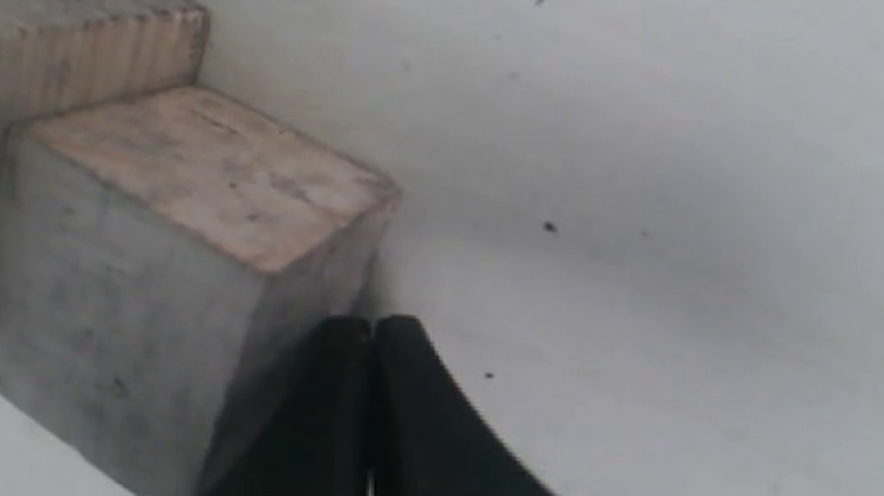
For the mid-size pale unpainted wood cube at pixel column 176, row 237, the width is 4 centimetres.
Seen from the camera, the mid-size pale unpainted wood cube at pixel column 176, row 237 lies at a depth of 10 centimetres.
